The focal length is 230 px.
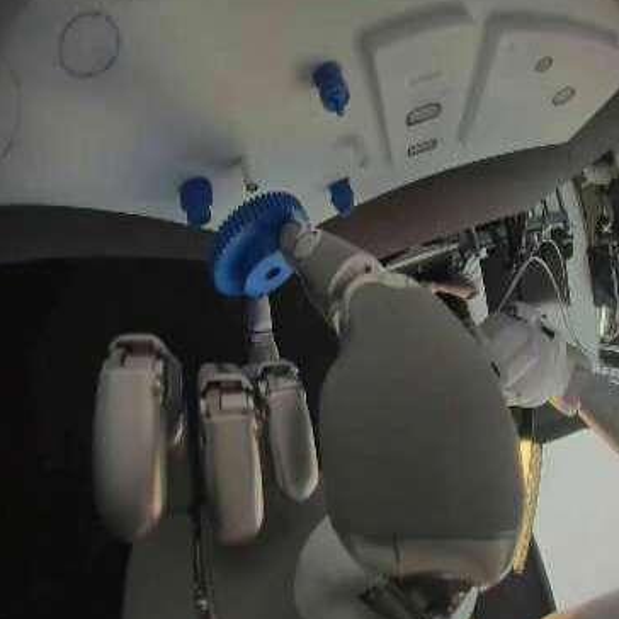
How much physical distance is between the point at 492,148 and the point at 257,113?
21.8 cm

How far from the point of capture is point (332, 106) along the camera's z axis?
0.10m

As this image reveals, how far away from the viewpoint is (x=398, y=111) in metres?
0.12

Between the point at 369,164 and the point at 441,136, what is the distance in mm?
62

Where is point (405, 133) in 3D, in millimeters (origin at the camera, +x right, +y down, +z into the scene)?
(66, -101, 137)

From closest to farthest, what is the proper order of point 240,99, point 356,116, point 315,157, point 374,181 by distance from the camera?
point 240,99, point 356,116, point 315,157, point 374,181

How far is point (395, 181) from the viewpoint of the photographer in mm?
216

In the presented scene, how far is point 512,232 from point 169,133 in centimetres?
92.0

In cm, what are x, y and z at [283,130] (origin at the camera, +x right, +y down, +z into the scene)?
(-1.6, -8.6, 12.3)

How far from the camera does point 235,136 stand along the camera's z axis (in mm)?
116

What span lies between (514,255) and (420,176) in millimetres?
701

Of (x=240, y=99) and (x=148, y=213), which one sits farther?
(x=148, y=213)

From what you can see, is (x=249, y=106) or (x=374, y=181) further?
(x=374, y=181)

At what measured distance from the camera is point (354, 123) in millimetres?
130

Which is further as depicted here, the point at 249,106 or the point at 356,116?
the point at 356,116

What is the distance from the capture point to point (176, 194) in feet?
0.46

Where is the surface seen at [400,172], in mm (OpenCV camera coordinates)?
(86, -108, 198)

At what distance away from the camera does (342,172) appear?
0.18m

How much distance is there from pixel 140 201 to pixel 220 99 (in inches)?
3.22

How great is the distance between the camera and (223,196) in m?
0.17

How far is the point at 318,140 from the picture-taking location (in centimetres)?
14.0

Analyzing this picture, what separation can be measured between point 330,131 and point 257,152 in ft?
0.16

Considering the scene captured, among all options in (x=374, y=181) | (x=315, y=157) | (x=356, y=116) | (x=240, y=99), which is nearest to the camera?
(x=240, y=99)
